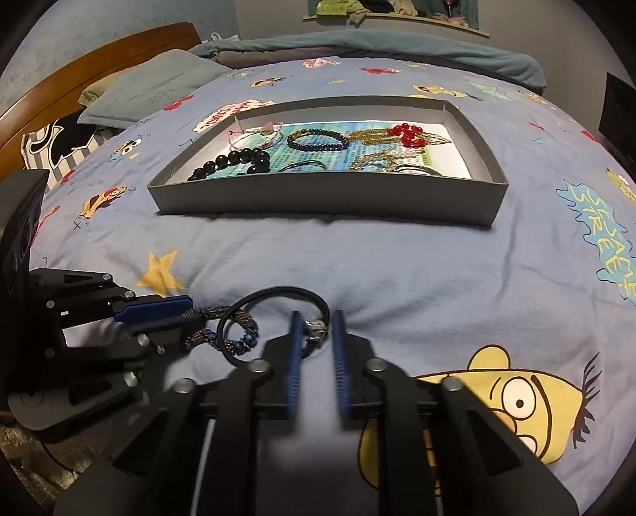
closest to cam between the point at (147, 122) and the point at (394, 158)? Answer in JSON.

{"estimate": "point at (394, 158)"}

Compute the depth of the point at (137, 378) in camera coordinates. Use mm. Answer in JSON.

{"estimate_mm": 89}

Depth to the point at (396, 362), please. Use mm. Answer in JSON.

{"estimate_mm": 98}

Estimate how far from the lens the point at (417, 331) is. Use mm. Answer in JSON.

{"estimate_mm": 103}

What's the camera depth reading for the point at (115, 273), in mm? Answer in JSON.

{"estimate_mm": 167}

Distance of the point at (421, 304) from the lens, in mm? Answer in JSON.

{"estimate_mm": 110}

